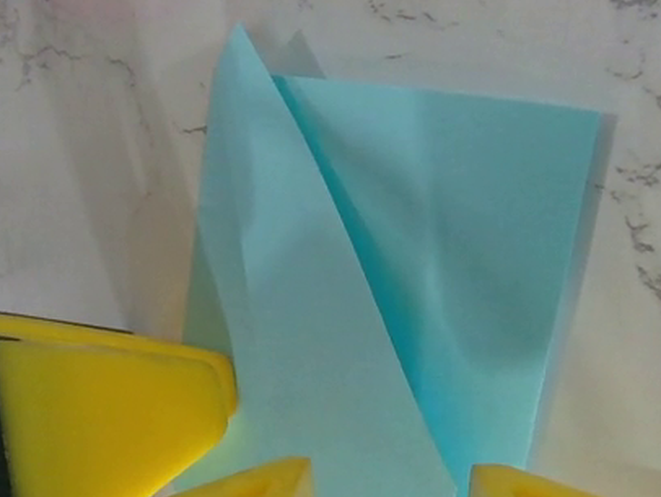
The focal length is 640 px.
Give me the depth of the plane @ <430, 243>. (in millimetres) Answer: The camera is 107 mm from the plane @ <430, 243>.
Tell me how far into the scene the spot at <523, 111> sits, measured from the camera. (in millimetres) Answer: Maybe 98 mm.
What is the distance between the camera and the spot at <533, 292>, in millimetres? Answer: Close to 97 mm.
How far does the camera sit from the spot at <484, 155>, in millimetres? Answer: 102 mm from the camera.
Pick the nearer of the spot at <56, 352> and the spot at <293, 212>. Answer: Going with the spot at <56, 352>.
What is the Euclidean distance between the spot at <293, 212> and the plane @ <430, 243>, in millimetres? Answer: Estimated: 32 mm.
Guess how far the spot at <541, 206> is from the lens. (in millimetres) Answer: Roughly 96 mm from the viewpoint.
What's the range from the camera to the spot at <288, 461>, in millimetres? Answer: It's roughly 90 mm from the lens.
